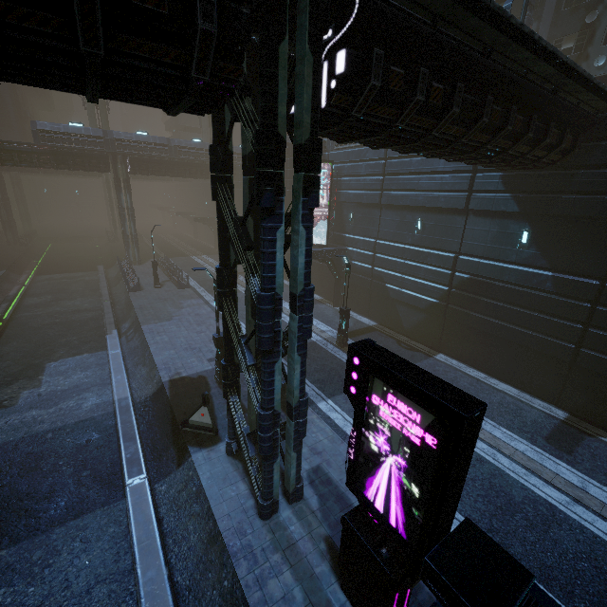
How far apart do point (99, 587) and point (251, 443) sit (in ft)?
16.6

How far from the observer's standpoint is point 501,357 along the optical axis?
15617mm

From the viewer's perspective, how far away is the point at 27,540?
880 cm

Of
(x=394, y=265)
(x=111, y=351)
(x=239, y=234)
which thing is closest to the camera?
(x=239, y=234)

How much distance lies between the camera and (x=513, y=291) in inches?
571

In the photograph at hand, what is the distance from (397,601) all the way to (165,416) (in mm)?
10569

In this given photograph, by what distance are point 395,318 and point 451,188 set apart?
8.76 meters

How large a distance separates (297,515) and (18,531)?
832cm

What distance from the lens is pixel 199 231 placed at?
2259 inches

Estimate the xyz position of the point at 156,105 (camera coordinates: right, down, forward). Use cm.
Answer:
(-287, -387, 594)

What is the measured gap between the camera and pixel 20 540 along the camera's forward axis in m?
8.79

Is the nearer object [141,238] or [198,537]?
[198,537]

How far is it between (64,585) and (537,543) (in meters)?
12.6

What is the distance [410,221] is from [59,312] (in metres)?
27.7

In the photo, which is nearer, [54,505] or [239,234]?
[239,234]

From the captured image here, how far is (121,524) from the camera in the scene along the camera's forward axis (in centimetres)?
930

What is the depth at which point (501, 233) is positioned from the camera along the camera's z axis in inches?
580

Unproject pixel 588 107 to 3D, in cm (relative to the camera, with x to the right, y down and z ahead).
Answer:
(1045, -718, 1113)

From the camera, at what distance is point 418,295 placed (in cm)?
1897

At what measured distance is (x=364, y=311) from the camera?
23469 millimetres

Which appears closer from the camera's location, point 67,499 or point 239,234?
point 239,234

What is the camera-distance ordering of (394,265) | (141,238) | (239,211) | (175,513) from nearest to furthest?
(175,513) → (394,265) → (239,211) → (141,238)

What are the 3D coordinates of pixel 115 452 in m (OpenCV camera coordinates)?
(-7.33, 5.82, 11.82)
